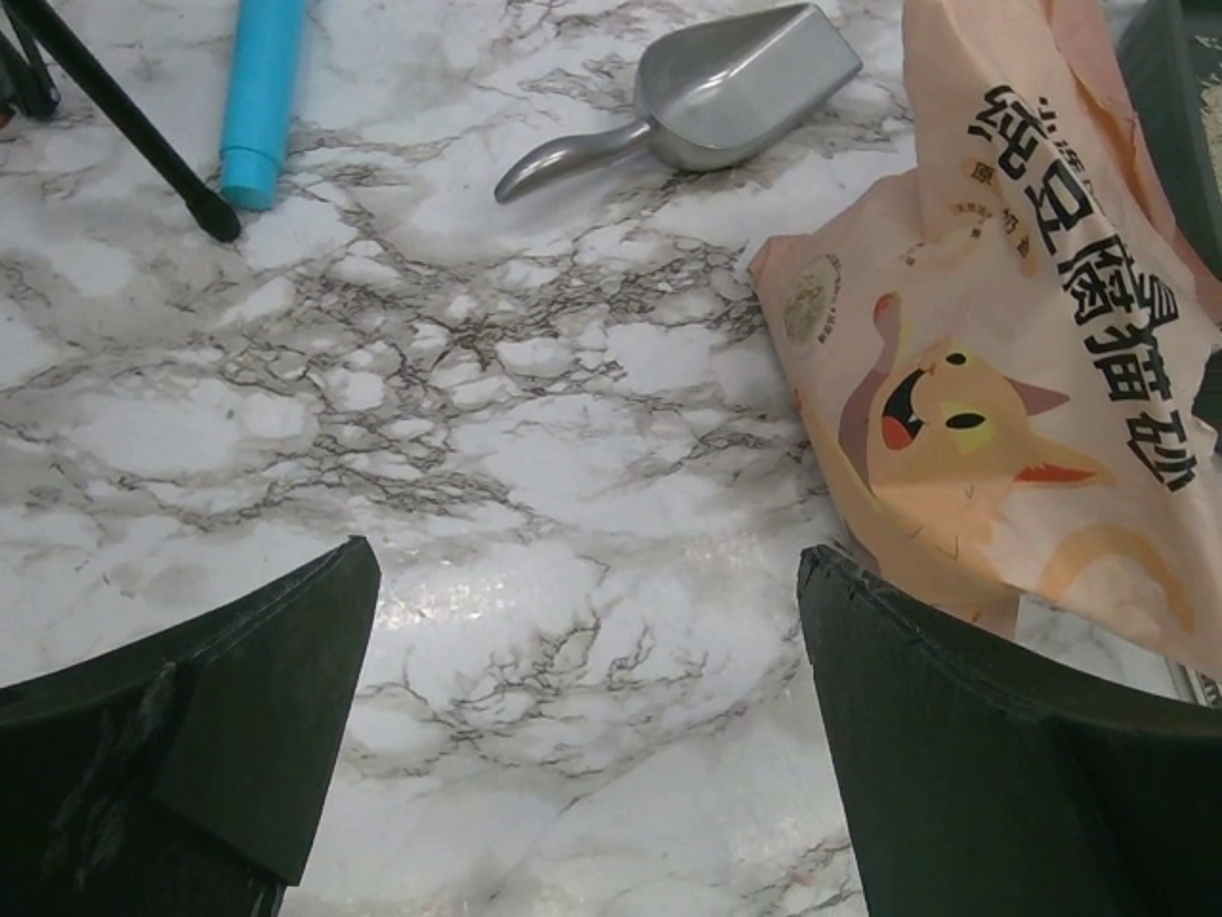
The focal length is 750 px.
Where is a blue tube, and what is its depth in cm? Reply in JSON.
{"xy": [260, 71], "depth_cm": 39.0}
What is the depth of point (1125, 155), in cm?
30.7
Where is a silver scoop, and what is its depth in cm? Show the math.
Pixel: (728, 86)
Edges: (658, 41), (686, 168)
Apparent size = √((686 − 658)² + (168 − 41)²) = 130 px
Actual size ≈ 7.0 cm
Distance from the camera = focal length × actual size / apparent size = 750 × 7.0 / 130 = 40.4 cm
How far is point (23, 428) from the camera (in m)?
0.362
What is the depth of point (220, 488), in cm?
36.5
